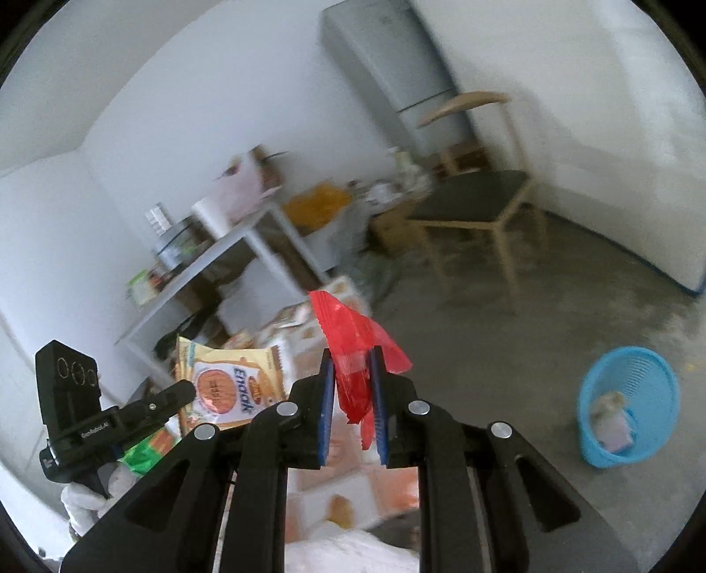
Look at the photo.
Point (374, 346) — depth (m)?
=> 0.122 metres
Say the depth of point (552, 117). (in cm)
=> 70.1 centimetres
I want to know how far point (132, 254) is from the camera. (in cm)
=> 207.0 centimetres
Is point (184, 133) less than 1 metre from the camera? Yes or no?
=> No
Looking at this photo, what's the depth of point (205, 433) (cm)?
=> 6.4 centimetres
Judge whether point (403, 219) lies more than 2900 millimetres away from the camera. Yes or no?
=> No
